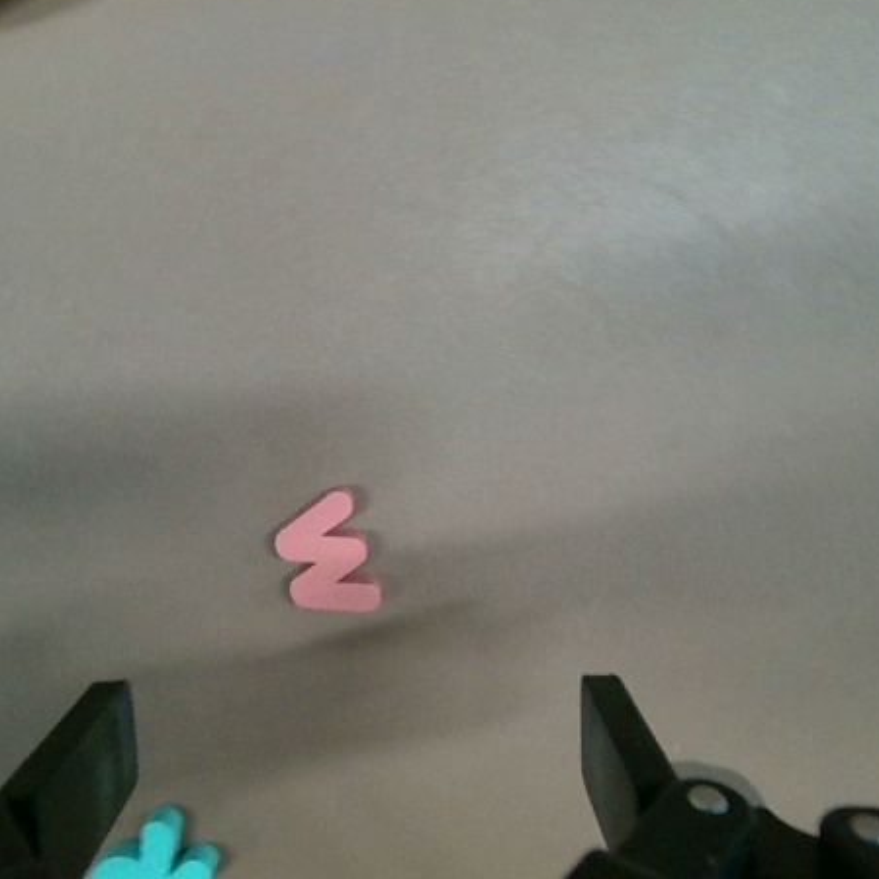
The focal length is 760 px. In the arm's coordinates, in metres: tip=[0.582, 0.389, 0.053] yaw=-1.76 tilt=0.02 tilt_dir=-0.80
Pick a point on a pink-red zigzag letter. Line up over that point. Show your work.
Pink-red zigzag letter: at (329, 555)
Where the gripper would land: (367, 605)
Offset right in the picture ≈ -0.010 m
Offset up in the picture ≈ 0.015 m
Picture right, in the arm's axes = (cos(yaw), sin(yaw)) = (cos(-1.76), sin(-1.76)) = (-0.188, -0.982)
Picture up, in the arm's axes = (-sin(yaw), cos(yaw)) = (0.982, -0.188)
Move = offset right · picture right + offset up · picture up = -0.010 · (-0.188, -0.982) + 0.015 · (0.982, -0.188) = (0.017, 0.007) m
Target = tip + move = (0.582, 0.389) + (0.017, 0.007) = (0.599, 0.396) m
Length of the move = √(0.017² + 0.007²) = 0.018 m
Already lined up (within 0.02 m)? 0.018 < 0.02, so yes
